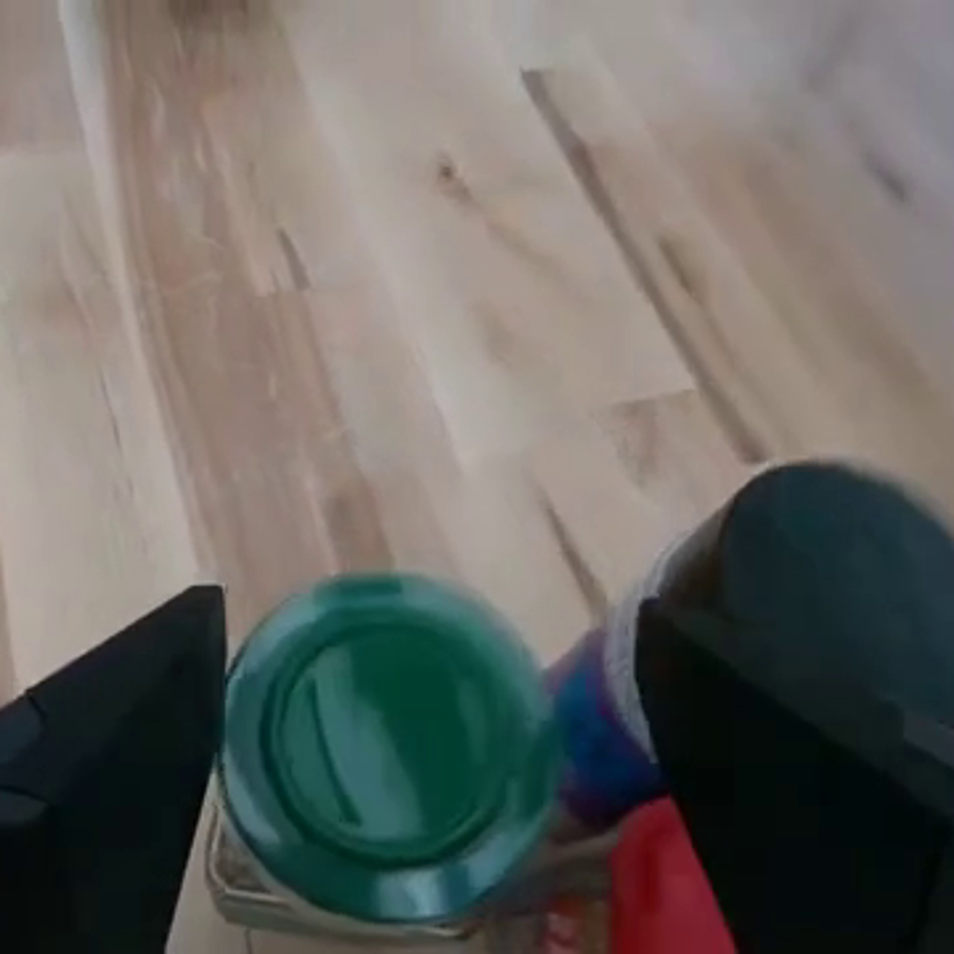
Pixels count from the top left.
Operator: If a plate must go to the right of both the dark-lidded jar seen at 844,589 and the green-lidded jar seen at 393,716 in the image, which one must it go beside, the dark-lidded jar seen at 844,589 or the green-lidded jar seen at 393,716?
a. the dark-lidded jar
b. the green-lidded jar
Robot: a
Operator: From the camera's view, does the dark-lidded jar seen at 844,589 add to the count of things on the gripper's left side?
a. yes
b. no
Robot: b
